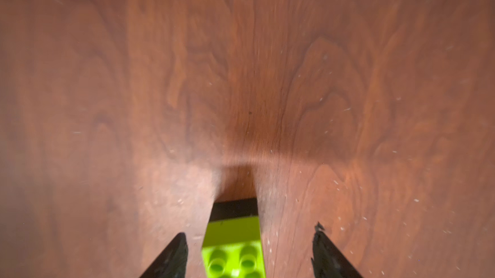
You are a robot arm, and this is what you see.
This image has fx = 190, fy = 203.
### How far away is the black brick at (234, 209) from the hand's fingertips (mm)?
Roughly 33 mm.

